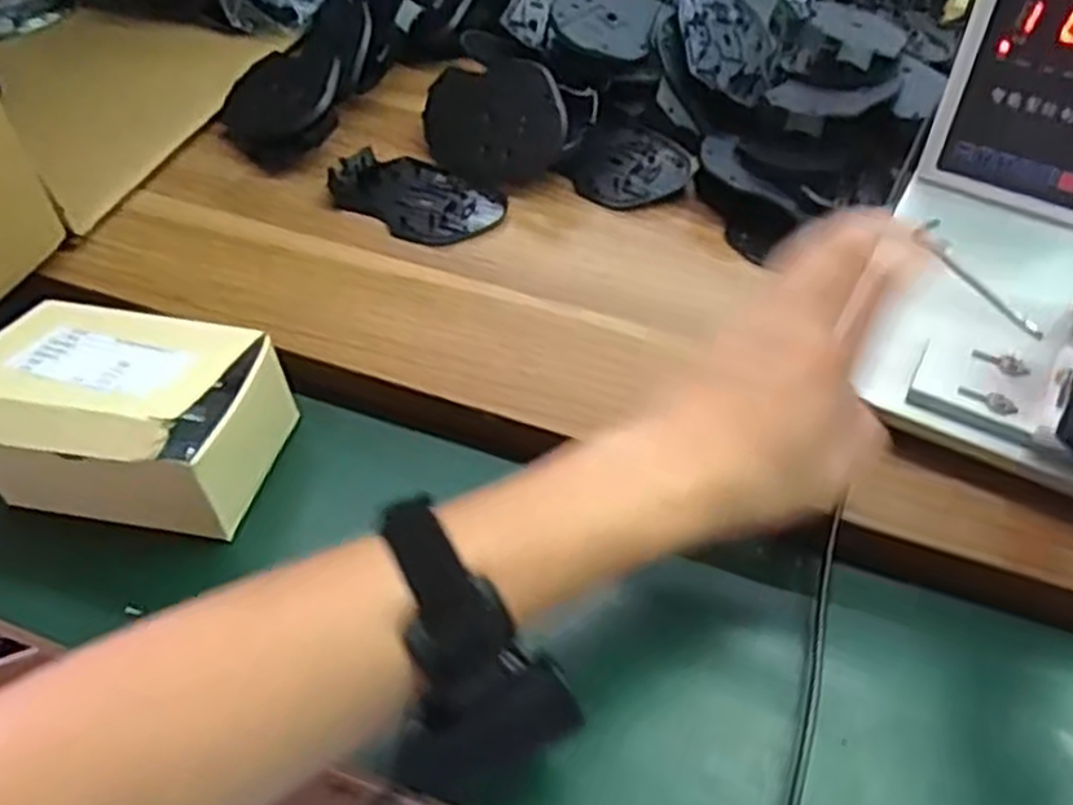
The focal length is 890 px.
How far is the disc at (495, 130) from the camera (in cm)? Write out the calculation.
Edge pixels: (422, 124), (567, 125)
Physical span ≈ 9.7 cm
Span in the image = √((567 - 422)² + (125 - 124)²) = 145 px
Depth = focal length · physical span / span in the image = 890 · 9.7 / 145 = 59.5 cm
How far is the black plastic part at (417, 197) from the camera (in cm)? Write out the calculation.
Edge pixels: (330, 167), (487, 232)
Physical span ≈ 11.1 cm
Span in the image = √((487 - 330)² + (232 - 167)²) = 170 px
Depth = focal length · physical span / span in the image = 890 · 11.1 / 170 = 58.1 cm
